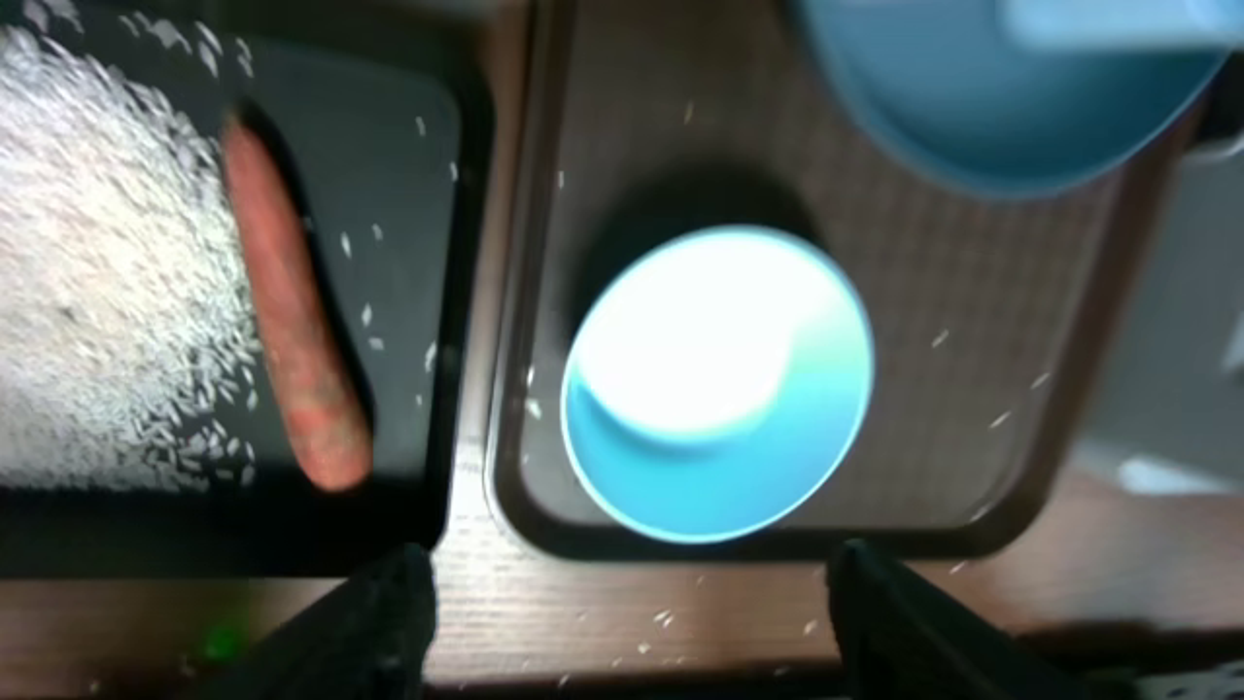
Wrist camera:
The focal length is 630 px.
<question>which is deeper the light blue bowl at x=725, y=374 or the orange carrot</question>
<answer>light blue bowl</answer>
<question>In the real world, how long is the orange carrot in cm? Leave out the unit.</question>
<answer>12.8</answer>
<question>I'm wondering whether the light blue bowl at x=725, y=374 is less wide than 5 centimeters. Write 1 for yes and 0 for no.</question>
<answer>0</answer>
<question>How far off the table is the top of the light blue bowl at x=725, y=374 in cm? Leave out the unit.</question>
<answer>4.4</answer>
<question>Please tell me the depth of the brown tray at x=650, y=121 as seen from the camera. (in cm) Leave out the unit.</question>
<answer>24.2</answer>
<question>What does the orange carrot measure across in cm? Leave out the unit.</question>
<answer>2.0</answer>
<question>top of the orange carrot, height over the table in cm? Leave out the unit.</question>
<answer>2.5</answer>
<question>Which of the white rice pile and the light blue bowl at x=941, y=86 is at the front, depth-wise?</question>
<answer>white rice pile</answer>
